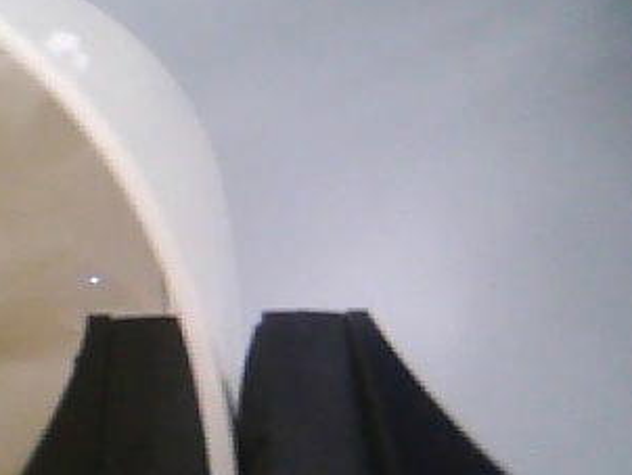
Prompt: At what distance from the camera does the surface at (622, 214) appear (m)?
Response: Its depth is about 1.29 metres.

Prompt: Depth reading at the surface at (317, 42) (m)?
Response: It's about 1.40 metres away.

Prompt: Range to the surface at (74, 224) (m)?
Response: 0.23 metres.

